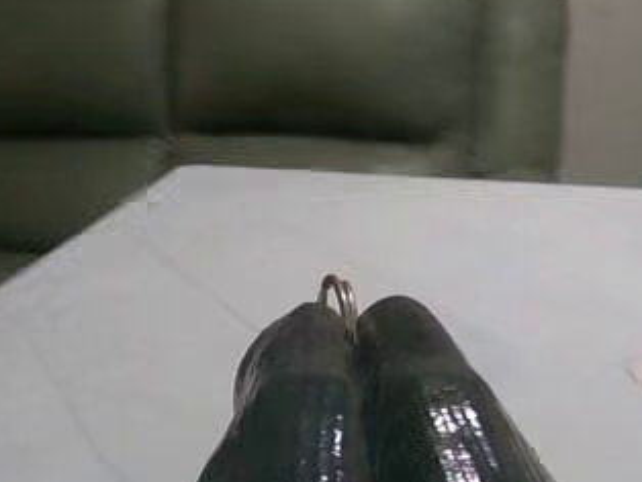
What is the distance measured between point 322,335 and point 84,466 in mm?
257

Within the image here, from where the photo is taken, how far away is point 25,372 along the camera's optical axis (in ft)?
1.258

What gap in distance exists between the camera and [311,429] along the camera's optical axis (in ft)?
0.213

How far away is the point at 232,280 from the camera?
1.676 feet

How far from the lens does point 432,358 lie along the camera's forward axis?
7.7 cm

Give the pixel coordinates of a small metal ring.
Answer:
(338,295)

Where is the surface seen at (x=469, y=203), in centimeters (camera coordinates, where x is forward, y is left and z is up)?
(83.1, -14.6, 3.6)

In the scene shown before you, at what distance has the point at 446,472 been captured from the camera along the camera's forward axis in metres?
0.063

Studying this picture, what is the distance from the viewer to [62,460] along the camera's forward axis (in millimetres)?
313

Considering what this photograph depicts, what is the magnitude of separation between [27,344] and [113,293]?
80 mm

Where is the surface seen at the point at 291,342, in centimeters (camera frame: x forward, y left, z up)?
(8.1, 0.3, -1.0)

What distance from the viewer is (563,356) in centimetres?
42.2

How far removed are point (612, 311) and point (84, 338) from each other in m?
0.296

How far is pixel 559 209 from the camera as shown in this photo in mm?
837
